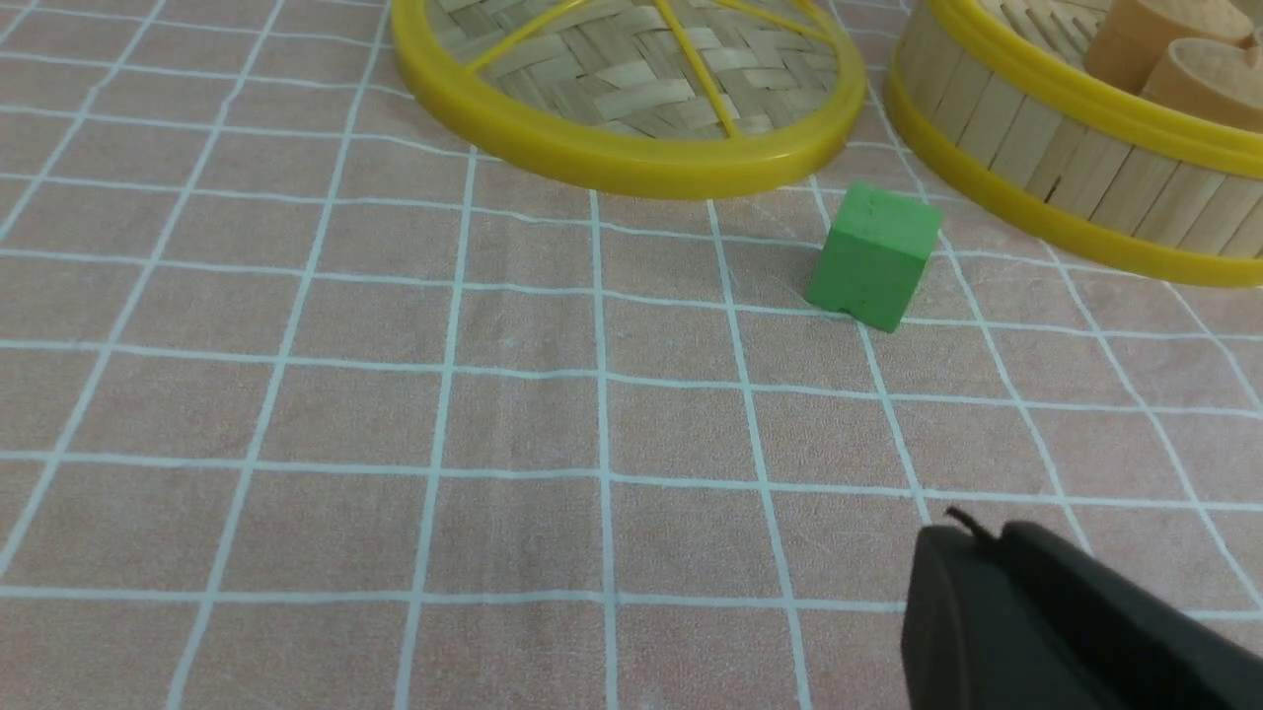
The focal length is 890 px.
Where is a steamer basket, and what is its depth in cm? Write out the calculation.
Location: (682, 100)
Opposite edges: (418, 99), (862, 99)
Span in pixels = 862 - 418 = 444 px
Real span ~ 19.9 cm
Distance from the camera = focal length * real span / span in pixels = 890 * 19.9 / 444 = 39.9 cm
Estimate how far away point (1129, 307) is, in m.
0.36
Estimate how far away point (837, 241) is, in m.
0.31
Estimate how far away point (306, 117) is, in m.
0.36
